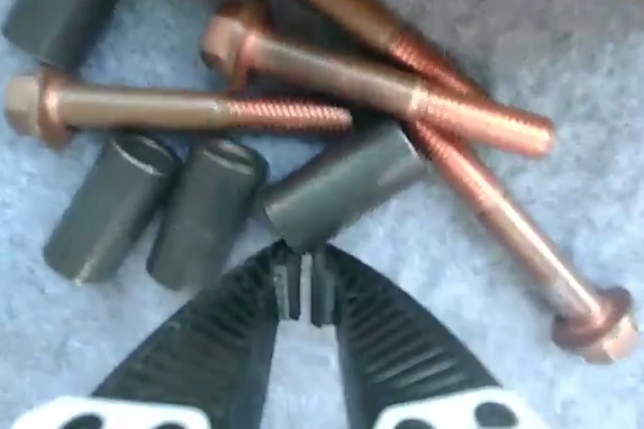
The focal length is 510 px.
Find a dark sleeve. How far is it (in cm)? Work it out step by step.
Position in the image: (337, 186)
Edge pixels: (273, 229), (407, 139)
Size in the image = sqrt((407 - 273)**2 + (229 - 139)**2) = 161 px
True size ~ 3.6 cm
Depth = focal length * true size / size in the image = 510 * 3.6 / 161 = 11.4 cm
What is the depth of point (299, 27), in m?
0.119
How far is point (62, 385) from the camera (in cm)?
14.0
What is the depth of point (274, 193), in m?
0.115
